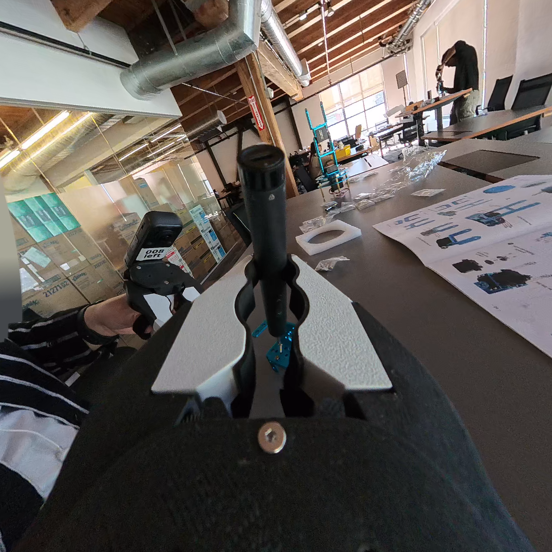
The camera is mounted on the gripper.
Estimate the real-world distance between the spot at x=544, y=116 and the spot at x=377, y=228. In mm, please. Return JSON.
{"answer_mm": 3111}
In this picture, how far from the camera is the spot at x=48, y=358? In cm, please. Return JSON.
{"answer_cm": 35.1}
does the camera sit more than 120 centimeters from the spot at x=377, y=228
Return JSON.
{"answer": false}
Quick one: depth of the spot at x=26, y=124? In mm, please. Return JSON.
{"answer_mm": 2804}
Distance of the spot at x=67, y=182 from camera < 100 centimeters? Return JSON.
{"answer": false}
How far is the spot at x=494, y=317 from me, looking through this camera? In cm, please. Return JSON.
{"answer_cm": 21.7}
